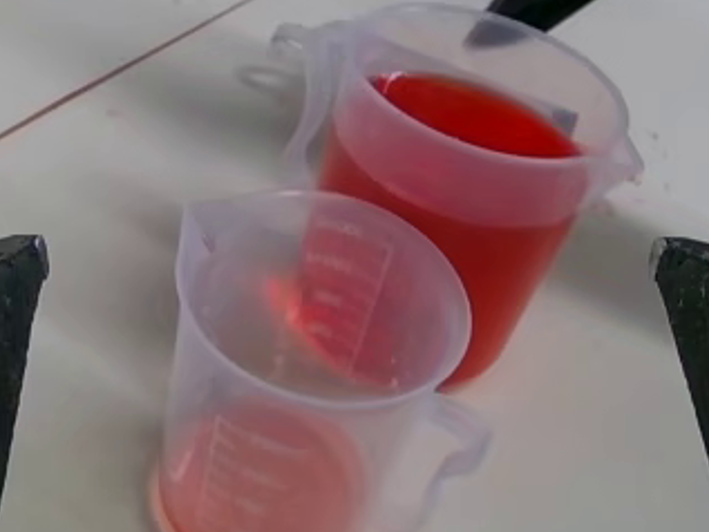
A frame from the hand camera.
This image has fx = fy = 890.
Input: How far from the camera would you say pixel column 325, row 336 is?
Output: 26.6 cm
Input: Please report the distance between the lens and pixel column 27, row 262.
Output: 9.5 cm
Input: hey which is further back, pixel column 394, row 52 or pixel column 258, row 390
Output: pixel column 394, row 52
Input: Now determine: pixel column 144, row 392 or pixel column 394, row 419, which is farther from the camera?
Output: pixel column 144, row 392
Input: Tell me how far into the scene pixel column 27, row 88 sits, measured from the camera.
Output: 38.3 cm
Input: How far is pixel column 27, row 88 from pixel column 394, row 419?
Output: 26.0 cm
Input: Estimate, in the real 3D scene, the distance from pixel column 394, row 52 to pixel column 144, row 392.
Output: 14.2 cm
